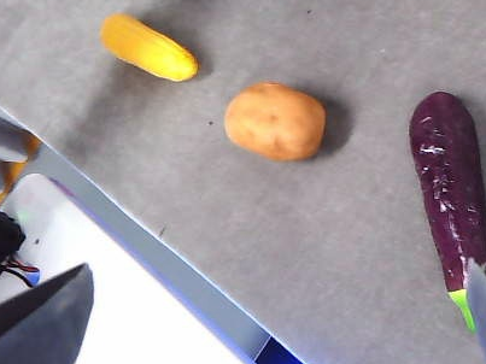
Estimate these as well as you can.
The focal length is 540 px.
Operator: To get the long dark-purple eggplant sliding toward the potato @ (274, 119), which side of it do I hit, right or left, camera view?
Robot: right
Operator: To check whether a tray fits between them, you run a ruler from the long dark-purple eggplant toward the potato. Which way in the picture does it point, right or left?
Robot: left
